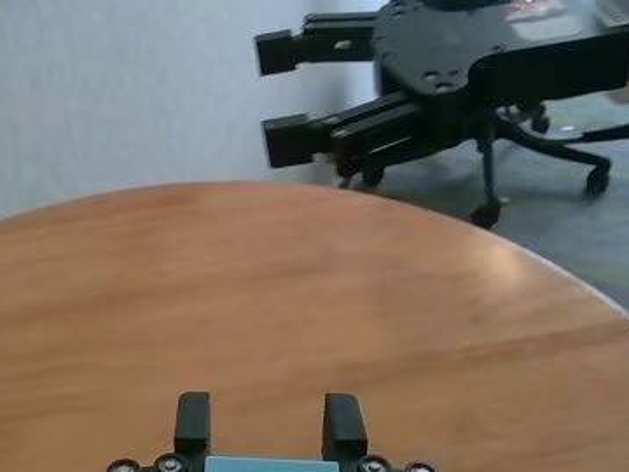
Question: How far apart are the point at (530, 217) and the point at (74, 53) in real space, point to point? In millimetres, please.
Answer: About 1342 millimetres

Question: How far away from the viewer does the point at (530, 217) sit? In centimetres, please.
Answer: About 178.9 centimetres

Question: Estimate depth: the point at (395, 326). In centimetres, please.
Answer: About 40.7 centimetres

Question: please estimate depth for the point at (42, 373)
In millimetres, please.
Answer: About 384 millimetres

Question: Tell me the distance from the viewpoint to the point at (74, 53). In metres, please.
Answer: About 0.713 metres

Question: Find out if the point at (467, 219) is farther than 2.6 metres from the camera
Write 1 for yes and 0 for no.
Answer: 0

